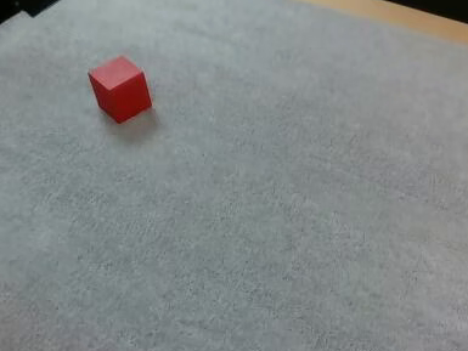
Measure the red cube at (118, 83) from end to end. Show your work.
Physical size ~ 5.6 cm
Edge pixels: (107, 61), (134, 115)
Apparent size = sqrt((134 - 107)**2 + (115 - 61)**2) = 60 px
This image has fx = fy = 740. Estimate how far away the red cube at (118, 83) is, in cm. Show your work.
Distance = focal length * physical size / apparent size = 740 * 5.6 / 60 = 69.1 cm
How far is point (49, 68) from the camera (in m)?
0.767
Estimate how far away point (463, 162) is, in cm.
60.7
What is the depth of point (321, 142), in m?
0.644
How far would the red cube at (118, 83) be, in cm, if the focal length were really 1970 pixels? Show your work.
Distance = focal length * physical size / apparent size = 1970 * 5.6 / 60 = 183.9 cm
